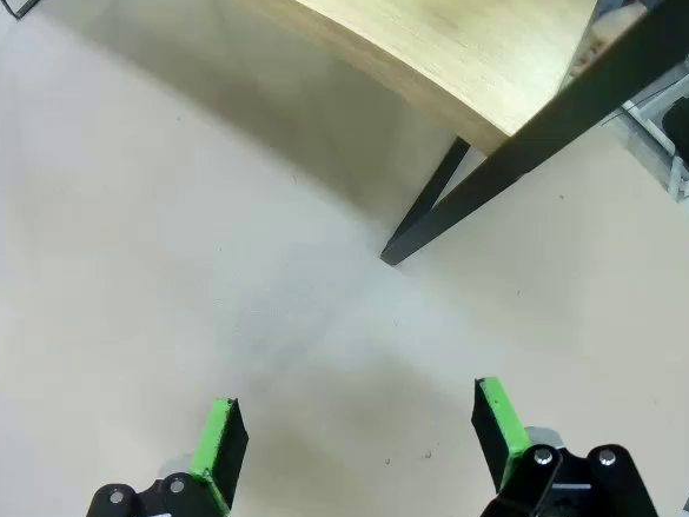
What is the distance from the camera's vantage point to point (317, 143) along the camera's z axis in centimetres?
26.9

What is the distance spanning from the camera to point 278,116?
26.9 centimetres

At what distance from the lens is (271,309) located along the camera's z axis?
9.66 inches

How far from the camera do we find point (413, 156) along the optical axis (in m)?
0.276

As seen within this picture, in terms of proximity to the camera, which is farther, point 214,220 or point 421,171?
point 421,171

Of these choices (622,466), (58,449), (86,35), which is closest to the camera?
(622,466)

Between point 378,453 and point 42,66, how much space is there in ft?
1.251

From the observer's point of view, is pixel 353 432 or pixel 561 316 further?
pixel 561 316

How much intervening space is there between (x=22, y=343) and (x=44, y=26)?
26.7 centimetres

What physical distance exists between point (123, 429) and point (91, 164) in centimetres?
17.4

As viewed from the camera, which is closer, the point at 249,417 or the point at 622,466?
the point at 622,466

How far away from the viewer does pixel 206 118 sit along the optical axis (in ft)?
0.862

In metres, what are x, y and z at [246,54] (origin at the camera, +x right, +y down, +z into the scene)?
(-0.070, -0.147, 0.276)

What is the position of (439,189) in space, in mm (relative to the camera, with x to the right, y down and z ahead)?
(63, -46, 272)

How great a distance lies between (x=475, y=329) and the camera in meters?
0.259

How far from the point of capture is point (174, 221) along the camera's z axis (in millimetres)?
248

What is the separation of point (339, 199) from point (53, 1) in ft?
1.077

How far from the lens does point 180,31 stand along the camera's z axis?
0.274m

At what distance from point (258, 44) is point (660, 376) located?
41.1 centimetres

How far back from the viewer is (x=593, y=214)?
288mm

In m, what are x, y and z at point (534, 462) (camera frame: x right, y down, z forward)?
(0.046, 0.049, 0.088)

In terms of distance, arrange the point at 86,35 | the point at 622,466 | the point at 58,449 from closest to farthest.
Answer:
1. the point at 622,466
2. the point at 58,449
3. the point at 86,35

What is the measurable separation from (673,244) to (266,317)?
1.139ft
